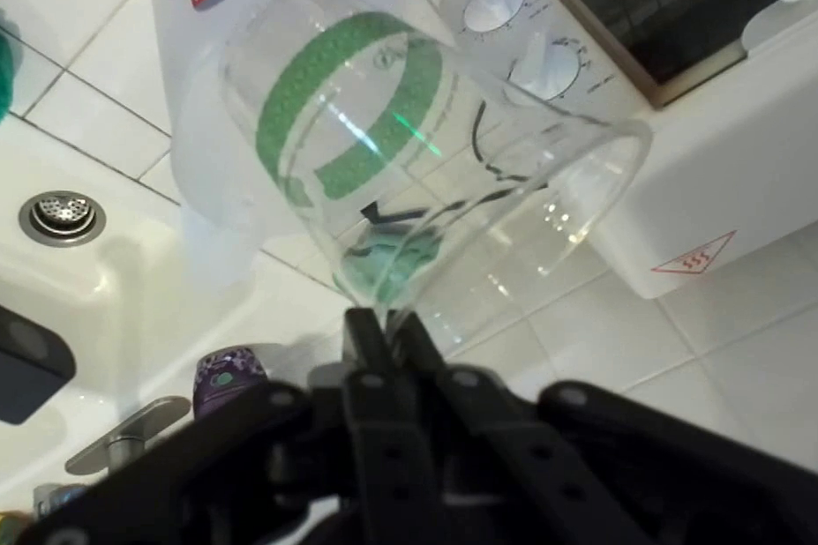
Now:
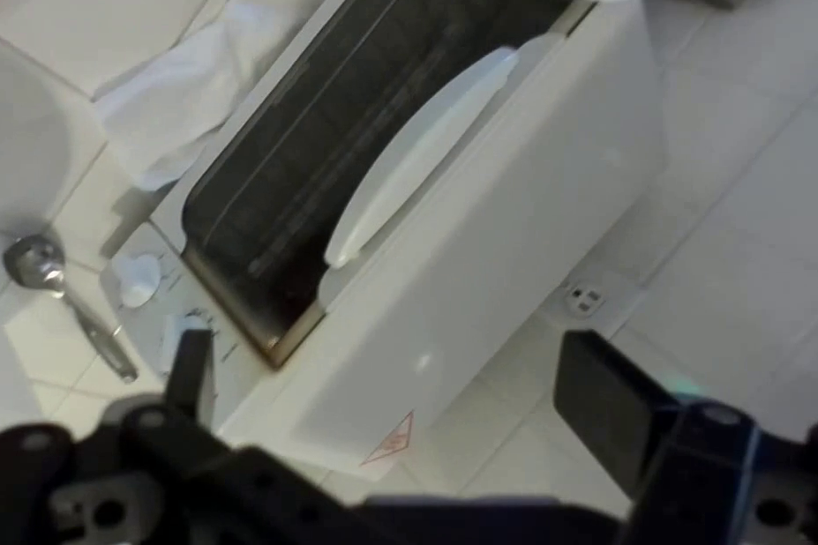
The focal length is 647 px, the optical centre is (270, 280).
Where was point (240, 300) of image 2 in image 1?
[619, 38]
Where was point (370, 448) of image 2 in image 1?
[671, 255]
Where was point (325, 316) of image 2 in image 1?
[744, 59]
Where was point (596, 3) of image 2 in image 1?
out of view
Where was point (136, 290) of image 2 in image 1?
[491, 14]
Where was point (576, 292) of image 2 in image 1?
out of view
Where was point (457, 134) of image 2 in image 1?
out of view
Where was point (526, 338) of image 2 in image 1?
out of view
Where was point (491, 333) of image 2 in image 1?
out of view
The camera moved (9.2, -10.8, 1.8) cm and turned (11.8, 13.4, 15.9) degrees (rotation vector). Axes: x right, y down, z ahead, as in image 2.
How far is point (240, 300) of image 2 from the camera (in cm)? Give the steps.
In image 1: (619, 38)
Lens distortion: small
Without the rotation = (619, 38) rotated by (-11.8, -13.4, -15.9) degrees = (380, 138)
Parallax in y = 138 - 300 = -162 px
Pixels from centre = 138 - 280 = -142 px
Depth = (focal length × move down - pixels from centre × move ahead) / parallax = (647 × (-10.8) - (-142) × 1.8) / (-162) = (-6987.6 - (-255.6)) / (-162) = -6732 / (-162) = 41.6 cm
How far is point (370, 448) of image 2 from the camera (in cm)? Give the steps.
In image 1: (671, 255)
Lens distortion: small
Without the rotation = (671, 255) rotated by (-11.8, -13.4, -15.9) degrees = (484, 305)
Parallax in y = 305 - 448 = -143 px
Pixels from centre = 305 - 280 = 25 px
Depth = (focal length × move down - pixels from centre × move ahead) / parallax = (647 × (-10.8) - 25 × 1.8) / (-143) = (-6987.6 - 45) / (-143) = -7032.6 / (-143) = 49.2 cm
